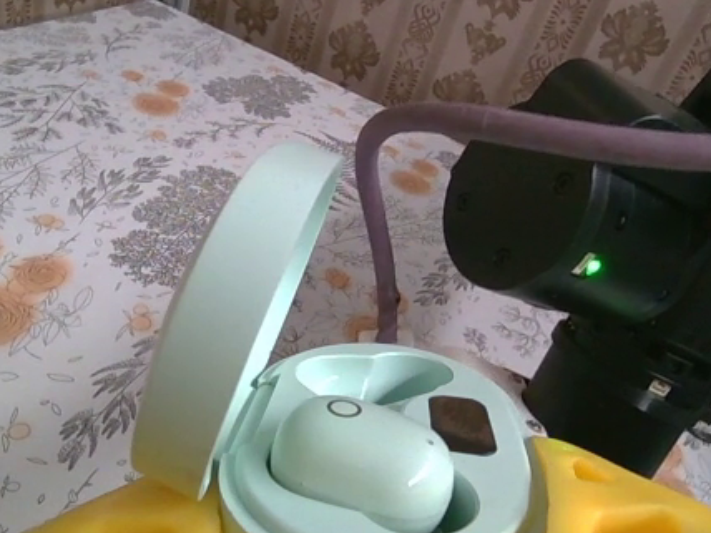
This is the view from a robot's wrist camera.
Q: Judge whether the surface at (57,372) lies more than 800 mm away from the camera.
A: No.
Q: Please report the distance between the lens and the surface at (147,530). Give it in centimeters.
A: About 7.0 cm.
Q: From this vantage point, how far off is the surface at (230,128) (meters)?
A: About 0.577 m.
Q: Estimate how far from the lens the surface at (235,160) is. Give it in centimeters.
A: About 53.9 cm.
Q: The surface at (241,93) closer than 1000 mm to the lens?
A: Yes.
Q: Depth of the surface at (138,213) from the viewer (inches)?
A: About 17.7 in.
